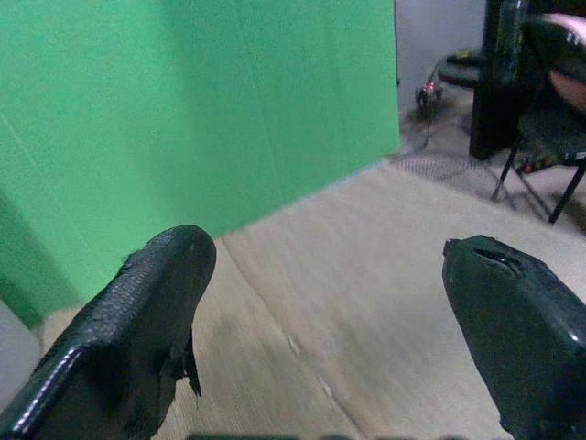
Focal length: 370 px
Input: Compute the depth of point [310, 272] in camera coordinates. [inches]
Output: Looks like 12.3 in.
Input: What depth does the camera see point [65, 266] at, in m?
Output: Depth: 0.317 m.
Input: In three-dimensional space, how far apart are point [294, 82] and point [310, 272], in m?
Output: The distance is about 0.181 m.
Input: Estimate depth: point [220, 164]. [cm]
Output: Looks like 35.2 cm.
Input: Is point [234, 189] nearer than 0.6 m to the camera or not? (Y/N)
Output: Y
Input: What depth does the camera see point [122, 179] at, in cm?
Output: 31.2 cm.
